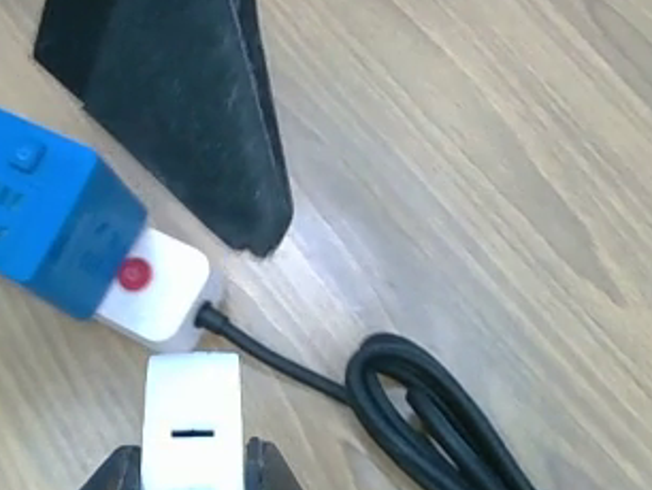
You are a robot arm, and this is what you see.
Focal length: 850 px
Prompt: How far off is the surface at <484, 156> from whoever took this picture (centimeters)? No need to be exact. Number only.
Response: 40

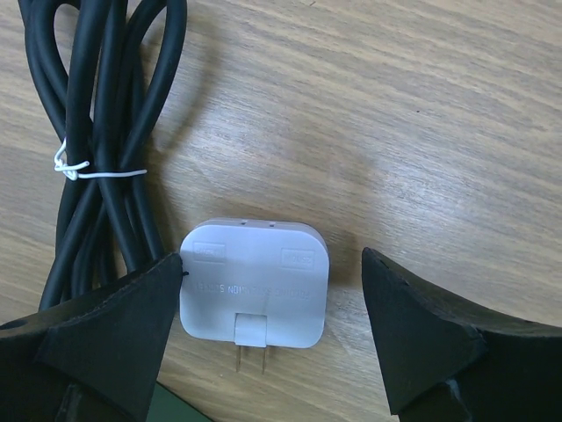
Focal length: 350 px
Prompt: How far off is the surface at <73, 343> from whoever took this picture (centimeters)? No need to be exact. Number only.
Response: 7

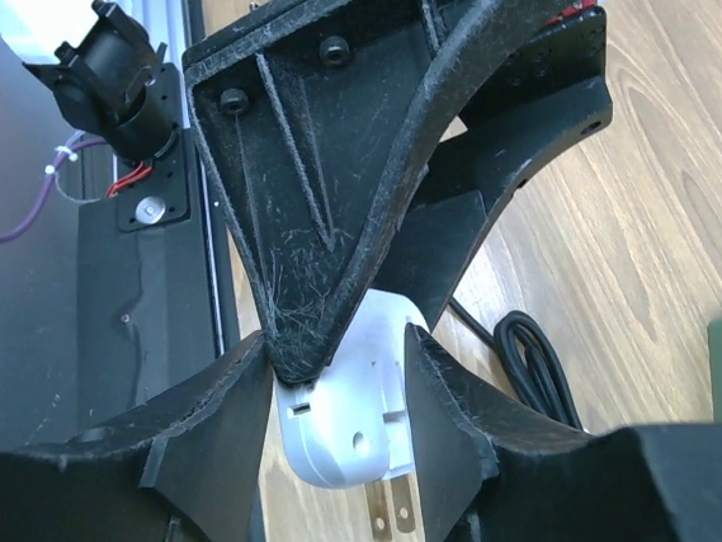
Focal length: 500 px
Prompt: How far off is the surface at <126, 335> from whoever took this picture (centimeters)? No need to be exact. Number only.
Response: 43

